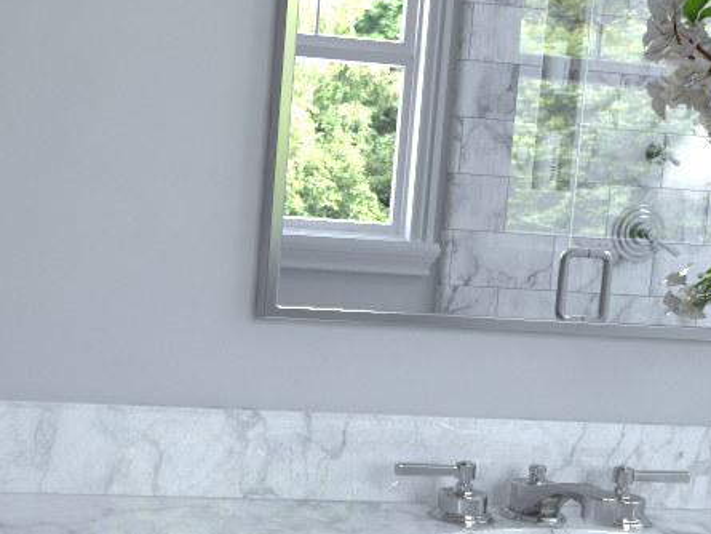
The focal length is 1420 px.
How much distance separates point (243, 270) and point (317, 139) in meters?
0.18

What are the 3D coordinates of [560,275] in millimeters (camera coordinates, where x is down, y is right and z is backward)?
(12, 251, -1803)

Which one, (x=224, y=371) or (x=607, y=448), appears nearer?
(x=224, y=371)

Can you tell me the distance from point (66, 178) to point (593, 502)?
70 cm

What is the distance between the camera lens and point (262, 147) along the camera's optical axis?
170 centimetres

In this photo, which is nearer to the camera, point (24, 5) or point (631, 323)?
point (24, 5)

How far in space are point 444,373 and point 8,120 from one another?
2.04 ft

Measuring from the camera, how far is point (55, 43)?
162 cm

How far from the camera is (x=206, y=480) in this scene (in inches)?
66.6

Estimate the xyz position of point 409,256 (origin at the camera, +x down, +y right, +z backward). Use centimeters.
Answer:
(-1, 6, -174)

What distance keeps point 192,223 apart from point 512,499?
0.51 meters

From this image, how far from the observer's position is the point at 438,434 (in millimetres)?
1776

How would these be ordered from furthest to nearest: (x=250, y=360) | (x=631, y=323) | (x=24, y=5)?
1. (x=631, y=323)
2. (x=250, y=360)
3. (x=24, y=5)

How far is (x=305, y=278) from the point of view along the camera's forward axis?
1704 mm

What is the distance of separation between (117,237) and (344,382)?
1.10 ft

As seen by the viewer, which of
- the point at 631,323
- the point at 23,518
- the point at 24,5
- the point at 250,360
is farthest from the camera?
the point at 631,323

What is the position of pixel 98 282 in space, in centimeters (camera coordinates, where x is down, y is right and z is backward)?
(2, -30, -166)

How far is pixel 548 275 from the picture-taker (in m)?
1.80

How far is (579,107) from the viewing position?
1793mm

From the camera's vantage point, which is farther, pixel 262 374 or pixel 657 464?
pixel 657 464

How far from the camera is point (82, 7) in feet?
5.34

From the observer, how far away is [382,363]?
5.80 feet

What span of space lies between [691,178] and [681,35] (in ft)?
0.58
